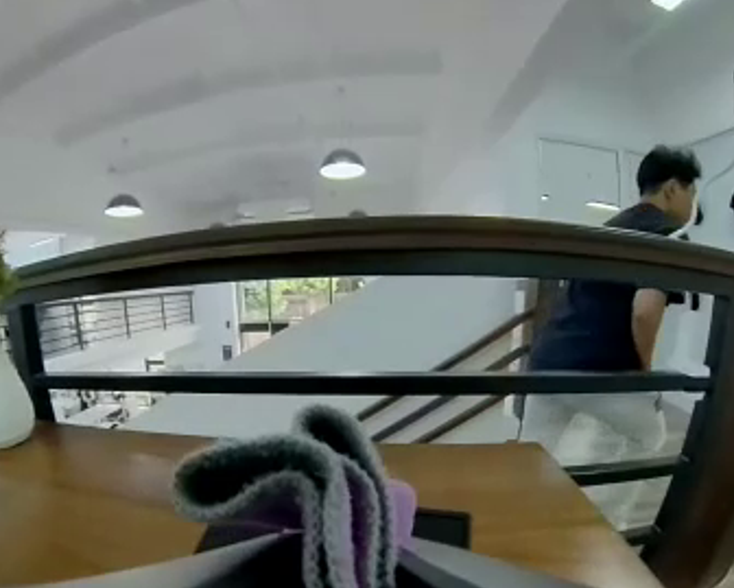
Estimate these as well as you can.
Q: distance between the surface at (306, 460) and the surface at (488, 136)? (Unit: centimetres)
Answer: 362.5 cm.
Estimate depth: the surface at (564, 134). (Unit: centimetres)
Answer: 322.4 cm.
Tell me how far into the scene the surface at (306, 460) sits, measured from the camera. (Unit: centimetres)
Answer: 7.6 cm.
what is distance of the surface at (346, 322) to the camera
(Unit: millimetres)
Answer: 2161 mm.
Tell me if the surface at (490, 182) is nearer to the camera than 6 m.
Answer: Yes.
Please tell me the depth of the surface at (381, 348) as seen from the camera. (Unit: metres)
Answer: 2.083 m.
